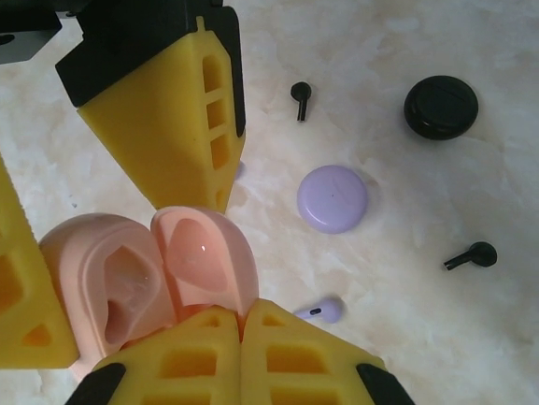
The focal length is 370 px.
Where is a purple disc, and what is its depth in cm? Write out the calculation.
Pixel: (332, 192)
Edges: (297, 199), (367, 199)
Apparent span = 367 - 297 = 70 px
Actual span ≈ 4.8 cm
Distance from the camera = focal length * actual span / apparent span = 370 * 4.8 / 70 = 25.4 cm
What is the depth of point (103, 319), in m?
0.075
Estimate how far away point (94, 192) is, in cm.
30.8
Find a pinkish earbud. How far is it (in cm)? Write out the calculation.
Pixel: (330, 309)
Edges: (301, 310), (342, 310)
Apparent span = 342 - 301 = 41 px
Actual span ≈ 2.8 cm
Distance from the camera = focal length * actual span / apparent span = 370 * 2.8 / 41 = 25.3 cm
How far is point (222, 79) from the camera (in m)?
0.106
